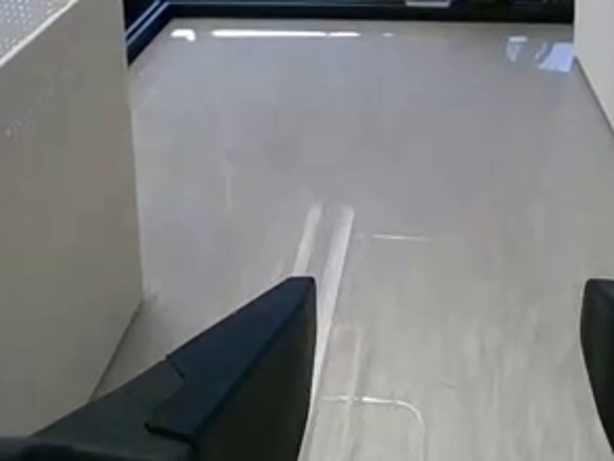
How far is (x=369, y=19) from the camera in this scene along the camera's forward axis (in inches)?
30.98

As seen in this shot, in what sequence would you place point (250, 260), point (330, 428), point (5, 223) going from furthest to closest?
1. point (250, 260)
2. point (330, 428)
3. point (5, 223)

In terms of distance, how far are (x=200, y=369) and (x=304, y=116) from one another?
572 millimetres

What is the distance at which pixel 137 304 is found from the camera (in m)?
0.456

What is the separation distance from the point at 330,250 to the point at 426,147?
0.483ft

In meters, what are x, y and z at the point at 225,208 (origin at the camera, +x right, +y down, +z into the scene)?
(-0.062, -0.018, 0.538)

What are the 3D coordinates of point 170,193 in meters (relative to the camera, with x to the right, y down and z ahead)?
(-0.108, -0.030, 0.561)

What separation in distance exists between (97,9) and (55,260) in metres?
0.115

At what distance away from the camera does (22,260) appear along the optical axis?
0.292 meters

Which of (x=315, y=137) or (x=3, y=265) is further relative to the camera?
(x=315, y=137)

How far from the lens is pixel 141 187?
57.4cm

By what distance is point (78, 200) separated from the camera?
335 mm

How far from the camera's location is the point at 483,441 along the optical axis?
13.94 inches

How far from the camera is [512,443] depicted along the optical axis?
350 millimetres

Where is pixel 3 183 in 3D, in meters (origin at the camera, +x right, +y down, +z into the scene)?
(-0.113, -0.018, 0.266)

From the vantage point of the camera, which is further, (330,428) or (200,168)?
(200,168)

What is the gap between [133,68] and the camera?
755 millimetres

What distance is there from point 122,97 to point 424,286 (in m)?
0.220

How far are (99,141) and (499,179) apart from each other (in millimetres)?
313

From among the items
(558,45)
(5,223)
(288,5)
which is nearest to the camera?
(5,223)

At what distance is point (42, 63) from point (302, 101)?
0.398 metres

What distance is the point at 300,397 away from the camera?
9.6 cm

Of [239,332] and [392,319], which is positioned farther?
[392,319]
